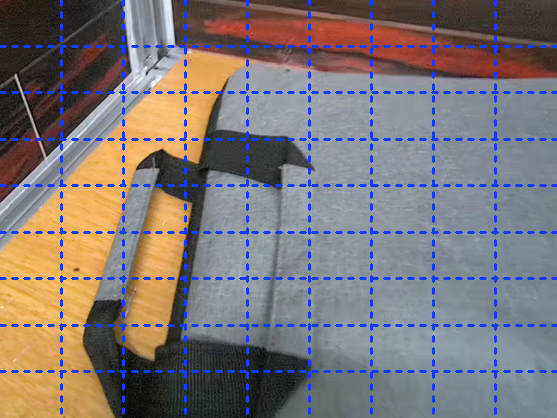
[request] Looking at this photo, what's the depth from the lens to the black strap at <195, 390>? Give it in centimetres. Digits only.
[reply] 13.6
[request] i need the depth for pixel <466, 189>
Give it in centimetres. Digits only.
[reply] 22.9
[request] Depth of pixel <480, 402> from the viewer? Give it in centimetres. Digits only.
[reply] 15.0
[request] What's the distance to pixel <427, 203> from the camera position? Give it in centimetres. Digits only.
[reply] 21.7
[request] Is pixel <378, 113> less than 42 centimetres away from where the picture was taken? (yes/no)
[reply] Yes
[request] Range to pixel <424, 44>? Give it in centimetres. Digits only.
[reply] 40.4
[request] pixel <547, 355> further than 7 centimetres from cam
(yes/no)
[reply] Yes
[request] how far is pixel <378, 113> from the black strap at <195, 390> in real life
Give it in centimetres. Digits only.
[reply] 21.2
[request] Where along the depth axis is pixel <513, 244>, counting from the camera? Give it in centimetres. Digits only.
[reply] 20.5
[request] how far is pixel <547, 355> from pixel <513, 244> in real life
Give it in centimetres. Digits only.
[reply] 5.3
